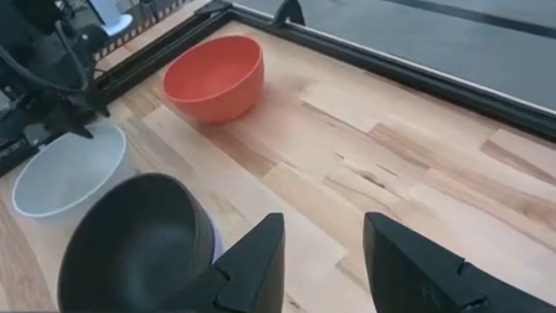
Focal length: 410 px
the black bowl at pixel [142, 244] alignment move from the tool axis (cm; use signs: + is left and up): [14.2, -14.8]
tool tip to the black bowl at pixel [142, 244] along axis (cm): 22.0
